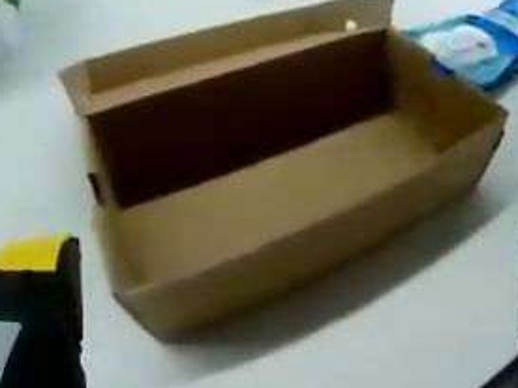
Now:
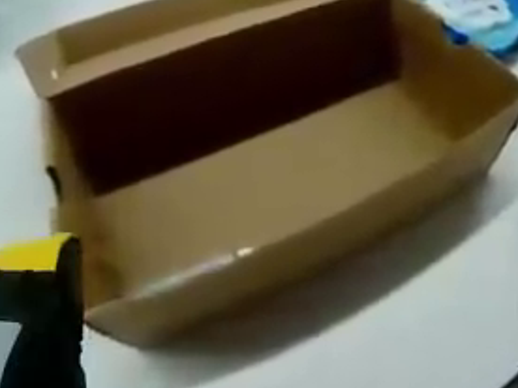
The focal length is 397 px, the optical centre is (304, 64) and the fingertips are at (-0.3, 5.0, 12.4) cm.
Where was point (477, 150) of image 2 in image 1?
[460, 163]
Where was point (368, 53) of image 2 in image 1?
[367, 86]
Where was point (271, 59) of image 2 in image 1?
[282, 89]
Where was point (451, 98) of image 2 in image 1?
[438, 121]
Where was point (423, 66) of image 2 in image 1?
[415, 97]
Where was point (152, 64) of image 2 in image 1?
[181, 91]
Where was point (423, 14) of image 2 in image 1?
[416, 51]
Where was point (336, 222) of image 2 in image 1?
[338, 218]
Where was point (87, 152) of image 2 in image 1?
[119, 166]
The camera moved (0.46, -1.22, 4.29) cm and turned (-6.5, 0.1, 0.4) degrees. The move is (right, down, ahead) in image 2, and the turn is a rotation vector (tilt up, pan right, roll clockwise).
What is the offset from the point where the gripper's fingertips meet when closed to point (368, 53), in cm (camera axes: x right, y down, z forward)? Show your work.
In image 1: (367, 86)
Lens distortion: too large to triangulate
Estimated depth ≈ 35.3 cm
Right of the camera = (x − centre x) × depth / focal length = (368 − 304) × 35.3 / 397 = 5.7 cm
Down from the camera = (y − centre y) × depth / focal length = (53 − 64) × 35.3 / 397 = -1.0 cm
Offset = (right, down, depth) − fingertips = (5.7, -1.0, 35.3) − (-0.3, 5.0, 12.4) = (6.0, -6.0, 22.9) cm
Between the fingers? no
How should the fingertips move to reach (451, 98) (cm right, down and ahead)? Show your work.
In image 1: (438, 121)
Lens distortion: too large to triangulate
Estimated depth ≈ 30.6 cm
Right of the camera ≈ 11.9 cm
Down from the camera ≈ 2.8 cm
Offset = (right, down, depth) − fingertips = (11.9, 2.8, 30.6) − (-0.3, 5.0, 12.4) = (12.2, -2.2, 18.2) cm
Between the fingers? no
